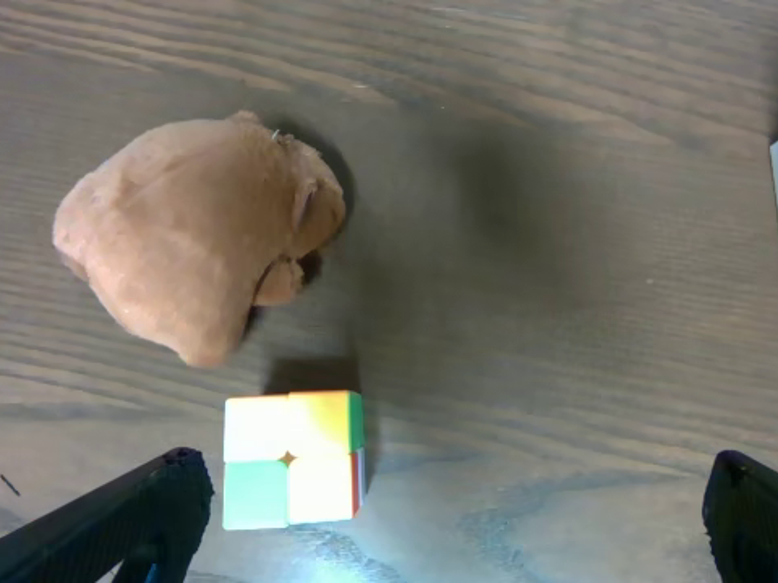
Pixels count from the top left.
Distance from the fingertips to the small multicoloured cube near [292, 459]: 13 cm.
